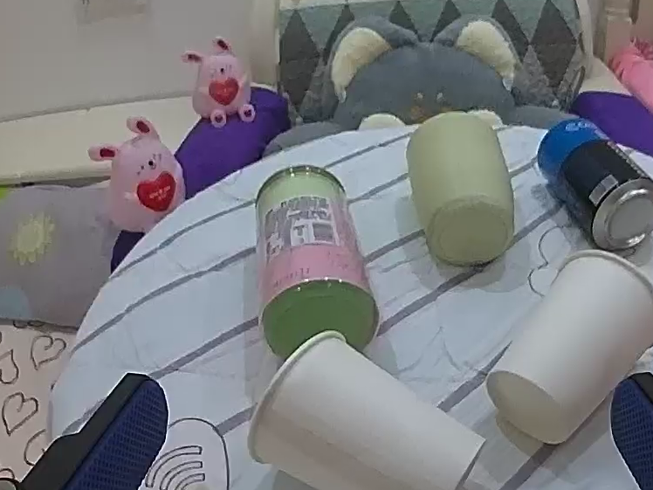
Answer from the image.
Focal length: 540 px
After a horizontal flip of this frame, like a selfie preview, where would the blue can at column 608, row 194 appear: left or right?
Left.
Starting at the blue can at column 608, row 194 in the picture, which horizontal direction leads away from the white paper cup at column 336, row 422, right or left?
Right.
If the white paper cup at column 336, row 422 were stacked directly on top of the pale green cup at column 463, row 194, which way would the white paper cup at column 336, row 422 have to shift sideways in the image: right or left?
Right.
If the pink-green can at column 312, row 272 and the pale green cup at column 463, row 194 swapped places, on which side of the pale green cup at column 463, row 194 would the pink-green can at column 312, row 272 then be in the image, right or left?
Right.
